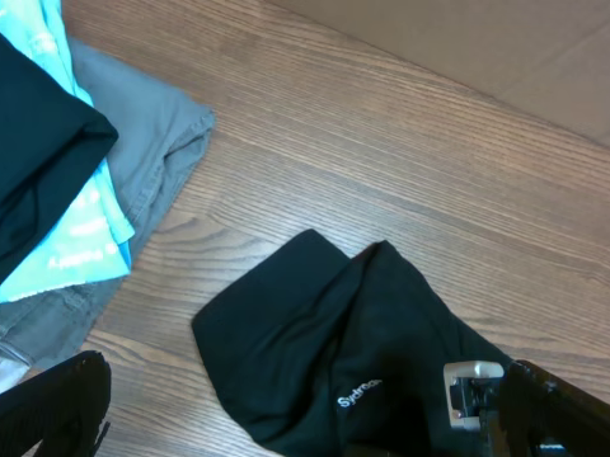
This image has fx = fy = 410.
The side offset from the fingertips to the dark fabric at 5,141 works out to 18 cm to the left.
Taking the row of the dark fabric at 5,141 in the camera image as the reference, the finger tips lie below it.
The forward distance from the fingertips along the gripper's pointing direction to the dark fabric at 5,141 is 18 cm.
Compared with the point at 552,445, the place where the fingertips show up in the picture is higher.
